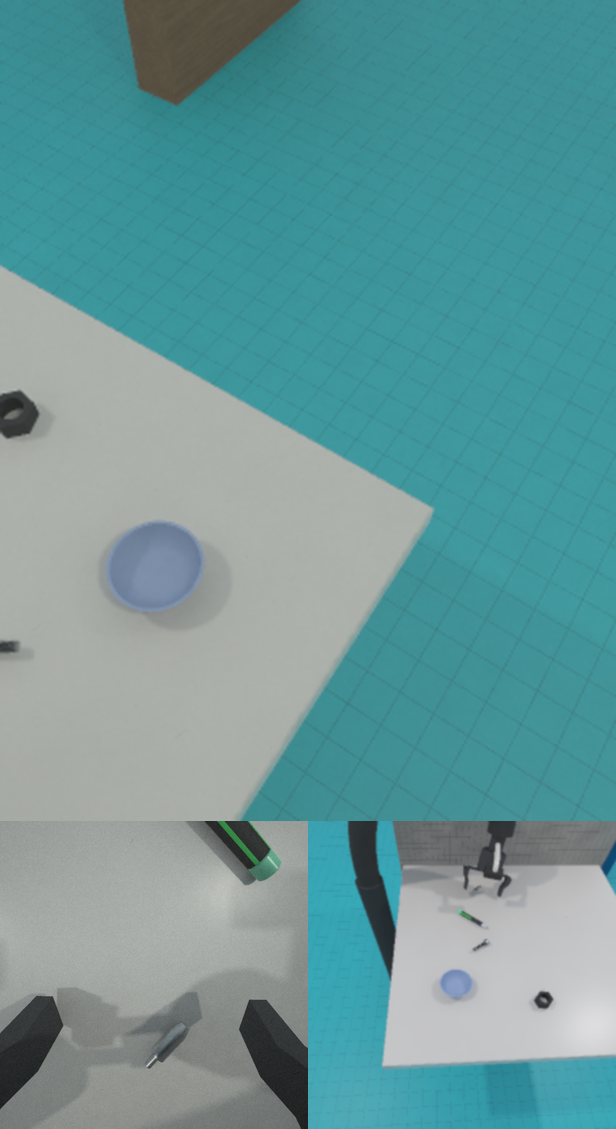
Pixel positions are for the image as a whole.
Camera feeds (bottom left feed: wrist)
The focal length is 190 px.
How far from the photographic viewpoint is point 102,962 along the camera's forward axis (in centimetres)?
11.5

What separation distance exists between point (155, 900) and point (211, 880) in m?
0.036

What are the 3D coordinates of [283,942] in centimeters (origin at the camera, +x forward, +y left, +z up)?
(13.5, -9.2, 2.3)

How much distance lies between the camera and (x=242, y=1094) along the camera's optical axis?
0.555 ft

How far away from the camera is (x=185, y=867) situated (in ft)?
0.360

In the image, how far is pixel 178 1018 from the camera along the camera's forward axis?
0.136 m

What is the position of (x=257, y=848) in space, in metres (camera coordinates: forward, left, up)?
(0.101, -0.054, 0.067)

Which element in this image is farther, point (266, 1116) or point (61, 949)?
point (266, 1116)

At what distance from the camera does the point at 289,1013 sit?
0.505 ft

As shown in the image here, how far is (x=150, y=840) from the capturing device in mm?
103

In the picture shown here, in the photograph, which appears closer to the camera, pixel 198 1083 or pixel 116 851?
pixel 116 851

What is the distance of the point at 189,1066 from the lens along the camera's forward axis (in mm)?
149

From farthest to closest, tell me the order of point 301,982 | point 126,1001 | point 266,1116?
point 266,1116
point 301,982
point 126,1001

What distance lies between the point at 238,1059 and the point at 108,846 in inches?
6.91

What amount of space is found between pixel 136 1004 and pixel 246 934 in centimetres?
8.7

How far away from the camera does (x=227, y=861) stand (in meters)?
0.113

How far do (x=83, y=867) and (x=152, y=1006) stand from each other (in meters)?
0.091
